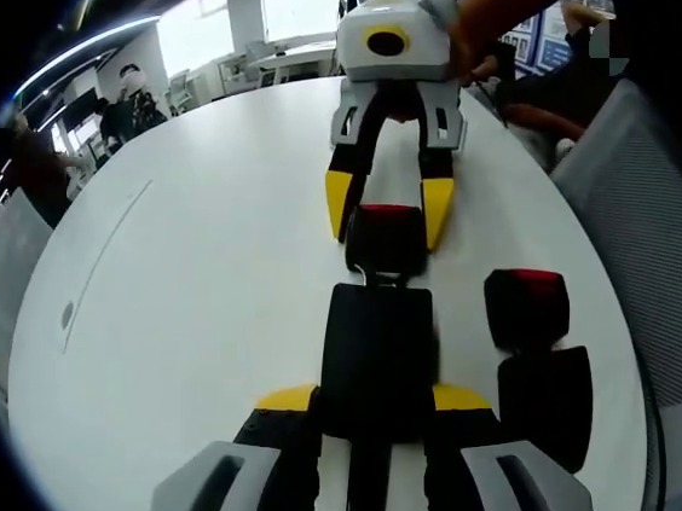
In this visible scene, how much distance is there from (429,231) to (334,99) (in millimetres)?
371

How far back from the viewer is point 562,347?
0.370 ft

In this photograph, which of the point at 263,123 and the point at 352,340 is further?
the point at 263,123

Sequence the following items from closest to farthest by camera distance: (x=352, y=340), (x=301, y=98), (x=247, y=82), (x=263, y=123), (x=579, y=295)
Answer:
(x=352, y=340), (x=579, y=295), (x=263, y=123), (x=301, y=98), (x=247, y=82)

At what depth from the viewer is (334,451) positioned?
4.01 inches

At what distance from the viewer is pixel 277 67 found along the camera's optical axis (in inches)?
63.56

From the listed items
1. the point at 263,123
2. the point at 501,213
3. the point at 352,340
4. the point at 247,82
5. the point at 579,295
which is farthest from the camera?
the point at 247,82

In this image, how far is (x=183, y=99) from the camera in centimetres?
328.8

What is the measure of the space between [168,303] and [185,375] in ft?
0.208

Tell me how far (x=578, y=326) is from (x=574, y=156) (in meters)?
0.209

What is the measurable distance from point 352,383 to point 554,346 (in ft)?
0.442

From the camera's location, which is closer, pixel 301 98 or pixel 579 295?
pixel 579 295

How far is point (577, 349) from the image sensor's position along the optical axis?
0.279 ft

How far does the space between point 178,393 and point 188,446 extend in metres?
0.036

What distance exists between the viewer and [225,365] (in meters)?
0.136

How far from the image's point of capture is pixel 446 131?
154mm

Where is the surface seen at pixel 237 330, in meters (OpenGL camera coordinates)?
(-0.067, -0.047, -0.150)

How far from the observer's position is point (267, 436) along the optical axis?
0.065 meters

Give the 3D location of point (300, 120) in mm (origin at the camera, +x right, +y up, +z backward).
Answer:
(-66, 206, -350)

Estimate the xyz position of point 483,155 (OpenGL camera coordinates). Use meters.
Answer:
(0.163, 0.120, -0.249)

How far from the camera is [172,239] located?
214 millimetres

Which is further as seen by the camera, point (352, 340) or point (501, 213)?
point (501, 213)

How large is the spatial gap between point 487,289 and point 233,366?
0.522 feet
